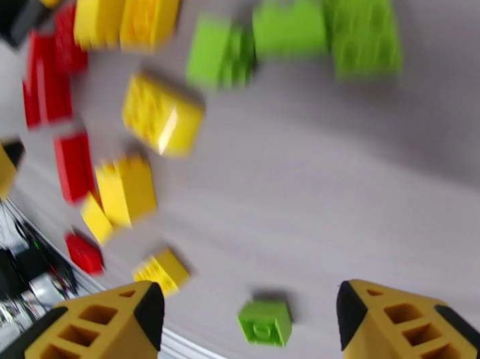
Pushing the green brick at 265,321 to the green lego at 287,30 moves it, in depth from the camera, closer
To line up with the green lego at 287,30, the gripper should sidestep right.
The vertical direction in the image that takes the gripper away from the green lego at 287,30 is down.
